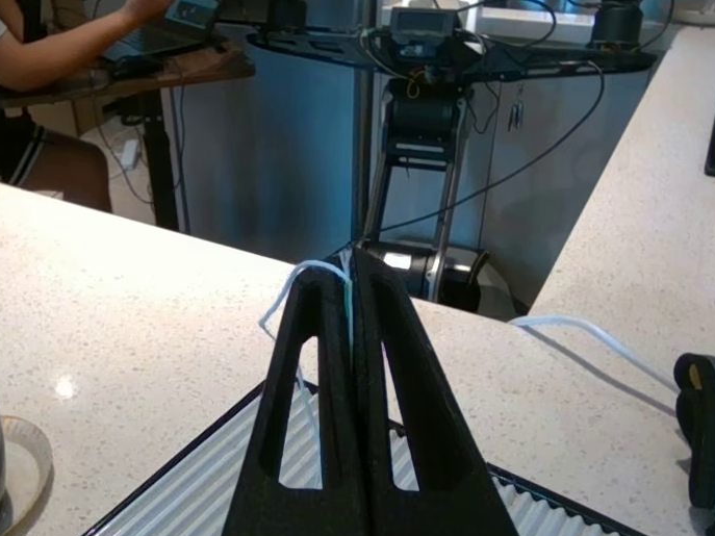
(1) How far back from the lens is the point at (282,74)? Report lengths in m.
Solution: 1.76
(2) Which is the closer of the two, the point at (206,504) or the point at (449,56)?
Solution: point at (206,504)
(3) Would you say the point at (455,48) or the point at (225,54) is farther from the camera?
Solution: point at (225,54)
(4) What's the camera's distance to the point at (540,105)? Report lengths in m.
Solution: 1.46
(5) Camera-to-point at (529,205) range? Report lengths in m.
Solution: 1.63
